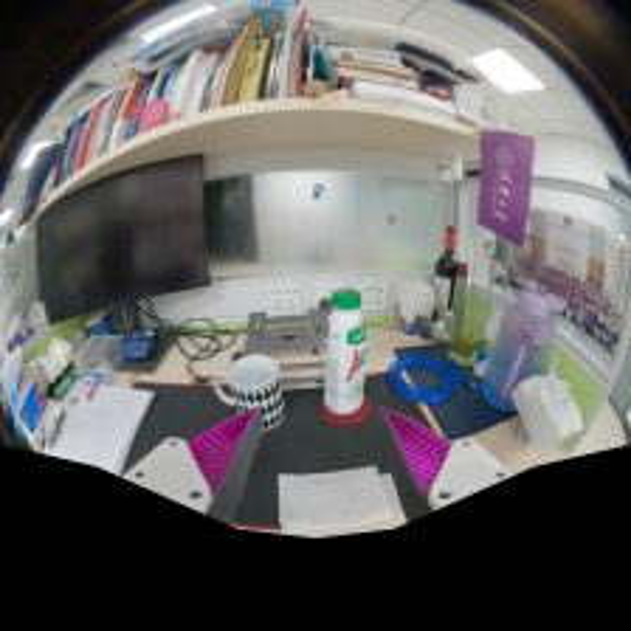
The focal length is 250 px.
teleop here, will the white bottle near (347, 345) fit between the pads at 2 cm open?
nope
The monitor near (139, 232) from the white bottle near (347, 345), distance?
roughly 51.5 cm
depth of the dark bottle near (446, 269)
roughly 57.2 cm
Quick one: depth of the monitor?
roughly 43.0 cm
